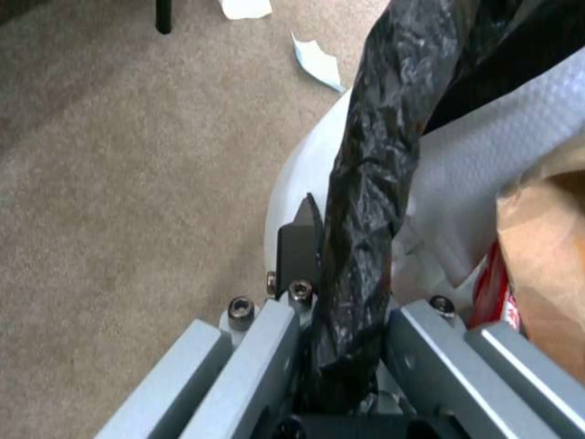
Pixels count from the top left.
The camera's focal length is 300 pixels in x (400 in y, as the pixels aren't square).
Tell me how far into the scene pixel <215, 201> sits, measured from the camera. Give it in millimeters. Approximately 459 millimeters.
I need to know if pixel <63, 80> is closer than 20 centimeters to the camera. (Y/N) N.
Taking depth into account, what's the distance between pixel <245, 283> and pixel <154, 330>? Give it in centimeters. Approximately 12.9 centimeters.
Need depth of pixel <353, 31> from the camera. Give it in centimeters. Approximately 72.8 centimeters.
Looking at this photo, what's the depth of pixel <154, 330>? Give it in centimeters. Approximately 37.8 centimeters.
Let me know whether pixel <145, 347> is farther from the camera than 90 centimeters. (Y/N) N.
